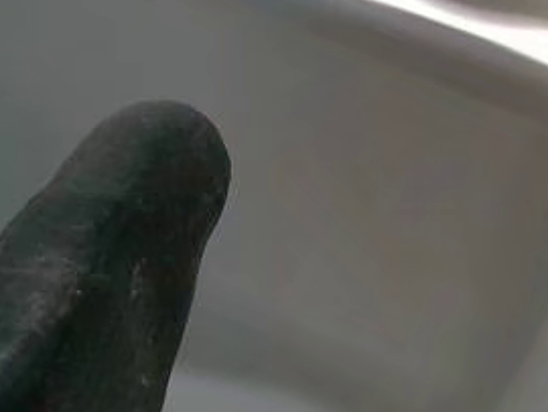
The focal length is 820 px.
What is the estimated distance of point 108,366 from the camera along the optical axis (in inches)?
2.83

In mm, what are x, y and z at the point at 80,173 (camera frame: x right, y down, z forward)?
(-18, -3, 80)

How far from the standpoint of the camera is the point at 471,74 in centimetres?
11.4

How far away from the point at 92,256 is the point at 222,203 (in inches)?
1.35

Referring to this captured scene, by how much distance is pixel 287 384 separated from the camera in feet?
0.882

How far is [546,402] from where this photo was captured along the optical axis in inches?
5.91

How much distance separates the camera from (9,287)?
0.216 ft

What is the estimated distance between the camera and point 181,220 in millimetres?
87

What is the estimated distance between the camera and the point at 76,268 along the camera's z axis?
2.66 inches

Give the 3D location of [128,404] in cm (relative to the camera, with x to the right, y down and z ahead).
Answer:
(-1.3, 1.7, 7.7)

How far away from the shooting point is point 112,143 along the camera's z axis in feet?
0.284

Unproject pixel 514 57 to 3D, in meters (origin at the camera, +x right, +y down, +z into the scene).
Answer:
(0.034, -0.021, 0.110)

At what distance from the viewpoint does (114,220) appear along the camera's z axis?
74 millimetres
